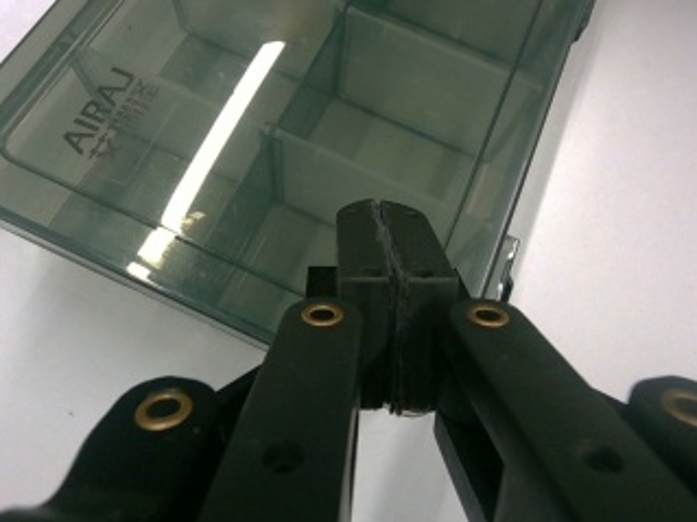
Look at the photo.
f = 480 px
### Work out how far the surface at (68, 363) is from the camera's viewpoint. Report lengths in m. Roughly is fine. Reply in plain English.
The range from the camera to the surface at (68, 363) is 0.14 meters.

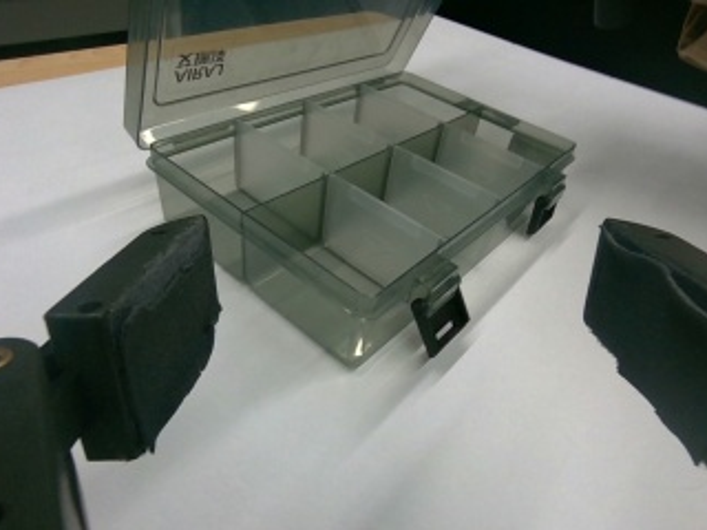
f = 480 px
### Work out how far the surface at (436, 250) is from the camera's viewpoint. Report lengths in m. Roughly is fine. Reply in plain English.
The range from the camera to the surface at (436, 250) is 0.18 meters.

